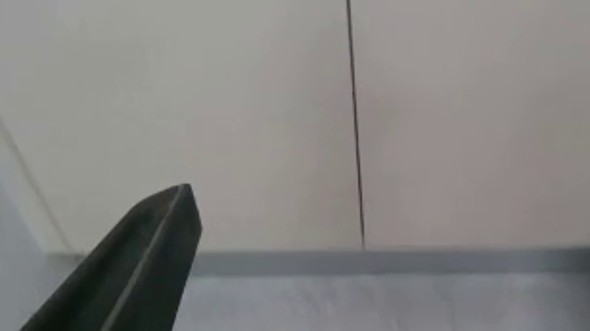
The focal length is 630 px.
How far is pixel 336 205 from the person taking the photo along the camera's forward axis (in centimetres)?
79.2

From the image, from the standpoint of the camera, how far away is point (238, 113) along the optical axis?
0.71 m

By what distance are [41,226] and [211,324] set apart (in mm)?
267

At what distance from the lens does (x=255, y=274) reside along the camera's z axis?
97.4 cm

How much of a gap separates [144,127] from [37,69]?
120 mm

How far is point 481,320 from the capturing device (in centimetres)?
85.2

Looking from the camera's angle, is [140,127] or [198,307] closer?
[140,127]

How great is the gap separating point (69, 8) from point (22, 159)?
0.736ft

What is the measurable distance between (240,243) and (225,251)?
0.03 metres

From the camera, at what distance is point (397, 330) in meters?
0.86

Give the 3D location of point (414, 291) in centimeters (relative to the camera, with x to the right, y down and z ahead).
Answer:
(18.3, 19.3, 91.1)

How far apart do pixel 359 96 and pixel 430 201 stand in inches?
7.16

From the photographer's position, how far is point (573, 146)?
27.23 inches

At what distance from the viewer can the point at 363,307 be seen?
0.90 m

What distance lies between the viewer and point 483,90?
65.9 cm

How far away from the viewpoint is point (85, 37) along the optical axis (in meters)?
0.67

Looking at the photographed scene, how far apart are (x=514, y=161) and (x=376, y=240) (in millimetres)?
217

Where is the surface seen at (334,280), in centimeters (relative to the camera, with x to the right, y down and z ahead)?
(6.2, 18.1, 95.2)

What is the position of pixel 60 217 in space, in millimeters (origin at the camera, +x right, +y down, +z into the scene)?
(-302, 70, 844)

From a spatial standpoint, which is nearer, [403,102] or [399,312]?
[403,102]
